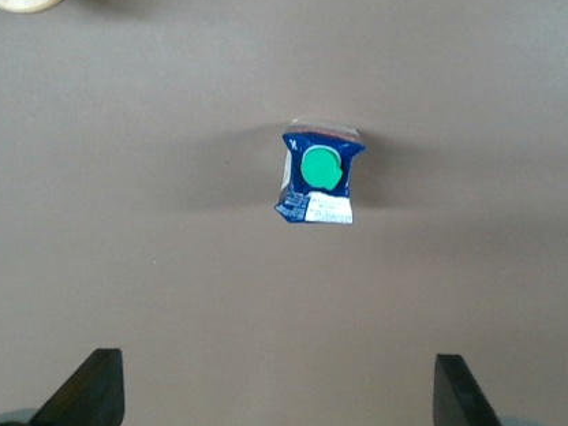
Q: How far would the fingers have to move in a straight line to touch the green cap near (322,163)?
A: about 10.8 inches
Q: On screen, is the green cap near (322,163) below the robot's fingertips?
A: no
